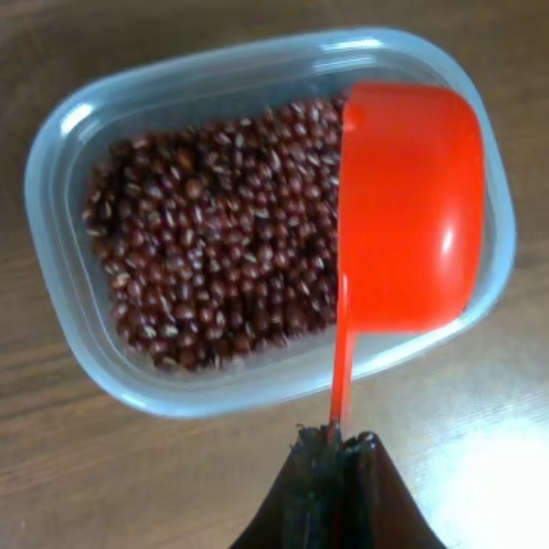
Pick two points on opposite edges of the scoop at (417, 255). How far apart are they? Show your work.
Actual size ≈ 2.7 cm
Edges: (339, 253), (478, 258)
Apparent size = √((478 − 339)² + (258 − 253)²) = 139 px
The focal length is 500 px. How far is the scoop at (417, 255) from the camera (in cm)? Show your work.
Depth = focal length × actual size / apparent size = 500 × 2.7 / 139 = 9.7 cm
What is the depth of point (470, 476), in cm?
25.8
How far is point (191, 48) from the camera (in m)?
0.236
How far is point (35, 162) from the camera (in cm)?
15.2
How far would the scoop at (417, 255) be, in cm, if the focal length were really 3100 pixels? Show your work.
Depth = focal length × actual size / apparent size = 3100 × 2.7 / 139 = 60.2 cm
